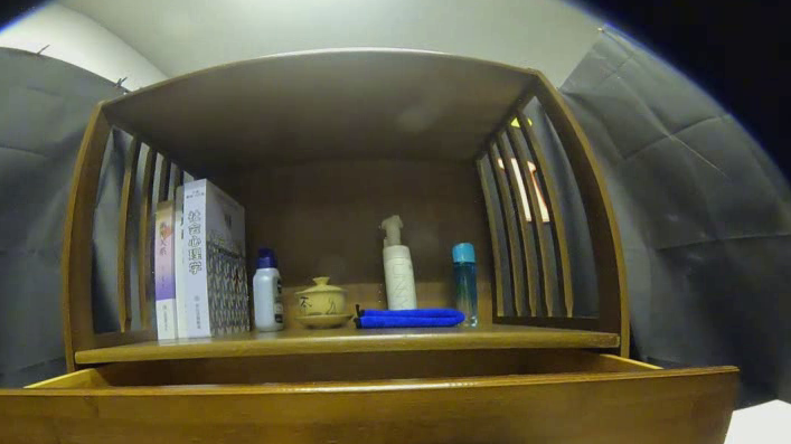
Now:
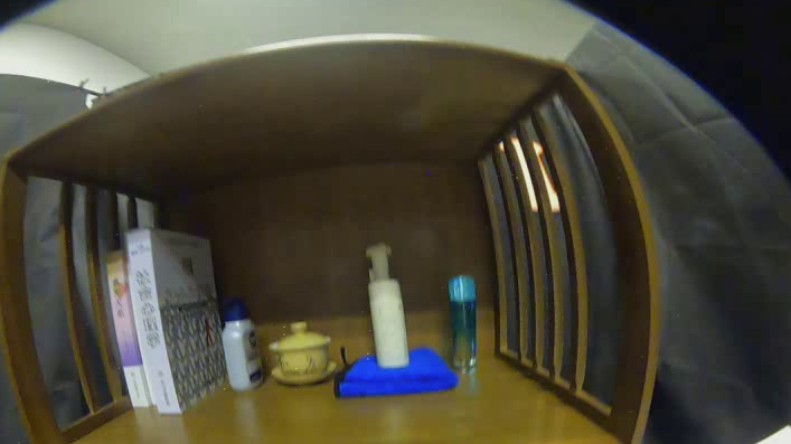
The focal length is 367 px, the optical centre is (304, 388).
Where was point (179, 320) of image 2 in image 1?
[217, 259]
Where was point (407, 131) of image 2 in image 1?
[419, 129]
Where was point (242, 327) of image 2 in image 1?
[271, 273]
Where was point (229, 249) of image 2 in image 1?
[259, 222]
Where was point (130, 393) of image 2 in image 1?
[158, 324]
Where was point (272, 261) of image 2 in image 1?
[297, 233]
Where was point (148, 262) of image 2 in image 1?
[201, 204]
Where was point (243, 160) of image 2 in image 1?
[283, 144]
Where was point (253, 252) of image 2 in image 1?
[280, 224]
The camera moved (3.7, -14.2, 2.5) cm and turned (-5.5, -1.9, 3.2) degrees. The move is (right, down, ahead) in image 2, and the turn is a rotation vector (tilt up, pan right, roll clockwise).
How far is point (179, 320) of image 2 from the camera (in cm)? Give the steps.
In image 1: (217, 259)
Lens distortion: too large to triangulate
Depth by eye ≈ 41.8 cm
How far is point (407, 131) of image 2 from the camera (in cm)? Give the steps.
In image 1: (419, 129)
Lens distortion: too large to triangulate
Depth by eye ≈ 33.0 cm
